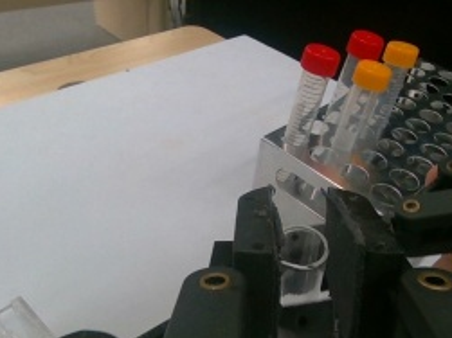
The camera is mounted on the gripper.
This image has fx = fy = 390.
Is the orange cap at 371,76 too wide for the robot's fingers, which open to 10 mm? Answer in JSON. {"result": true}
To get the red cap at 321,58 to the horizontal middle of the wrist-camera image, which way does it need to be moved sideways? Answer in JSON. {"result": "left"}
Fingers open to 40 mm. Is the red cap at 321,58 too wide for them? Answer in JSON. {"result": false}
